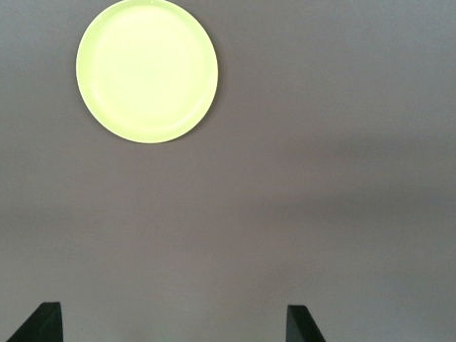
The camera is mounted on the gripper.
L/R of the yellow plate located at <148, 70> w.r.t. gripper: Left.
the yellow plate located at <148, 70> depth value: 20.1 inches.
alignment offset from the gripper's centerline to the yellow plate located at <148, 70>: 2.3 inches left, 6.2 inches up.
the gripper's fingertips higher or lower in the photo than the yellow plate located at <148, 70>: Lower.
